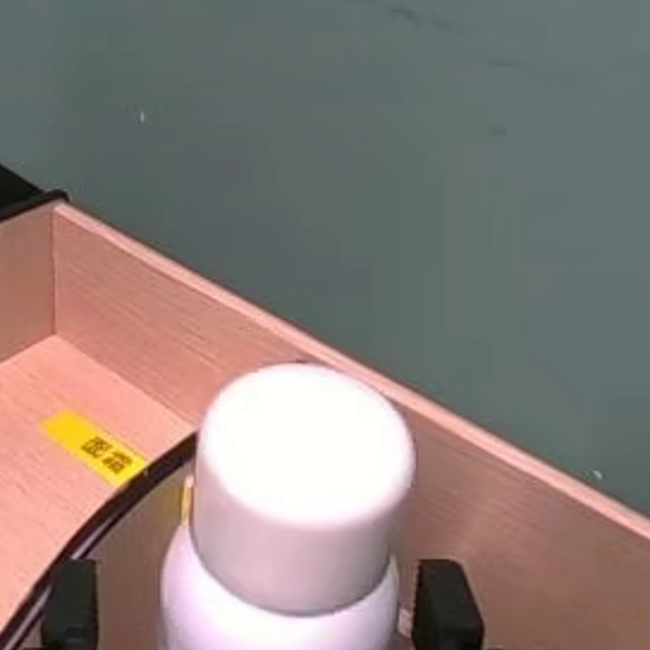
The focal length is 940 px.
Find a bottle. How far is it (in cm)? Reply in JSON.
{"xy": [280, 584], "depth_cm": 14.8}
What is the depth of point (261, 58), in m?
0.447
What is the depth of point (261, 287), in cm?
50.6
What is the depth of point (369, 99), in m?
0.413
